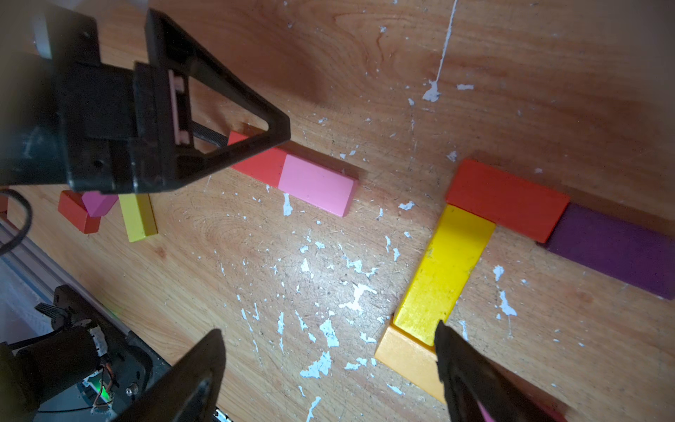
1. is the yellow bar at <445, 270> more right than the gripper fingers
yes
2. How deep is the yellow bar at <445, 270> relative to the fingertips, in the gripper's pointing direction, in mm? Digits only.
62
